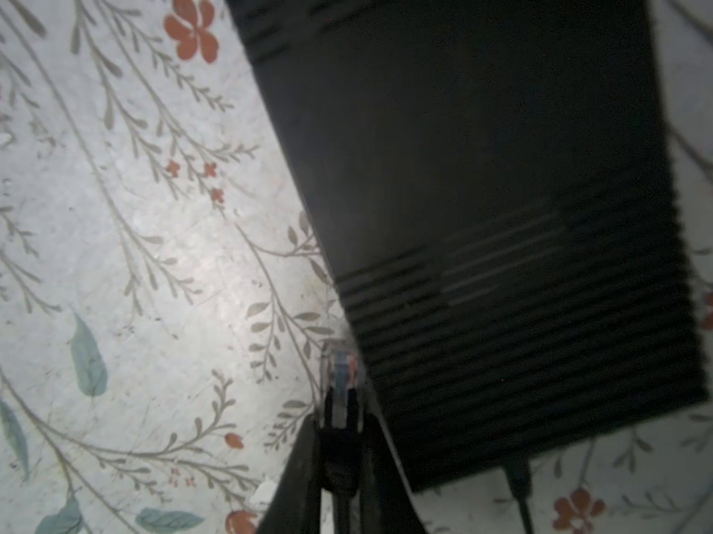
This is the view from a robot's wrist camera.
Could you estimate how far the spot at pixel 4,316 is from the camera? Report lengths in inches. about 3.4 in
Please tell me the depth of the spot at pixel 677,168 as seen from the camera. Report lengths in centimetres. about 8.2 cm
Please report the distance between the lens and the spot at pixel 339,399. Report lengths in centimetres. about 7.9 cm
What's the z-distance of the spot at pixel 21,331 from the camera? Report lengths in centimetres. about 8.7 cm
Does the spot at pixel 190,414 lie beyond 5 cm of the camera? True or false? true
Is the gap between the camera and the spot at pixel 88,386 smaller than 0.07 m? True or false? false
